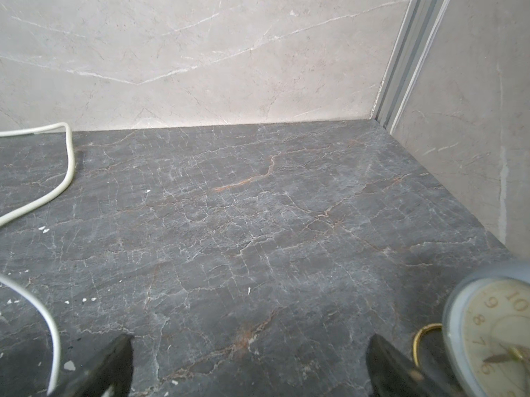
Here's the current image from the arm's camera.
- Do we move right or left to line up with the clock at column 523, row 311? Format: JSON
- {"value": "right"}
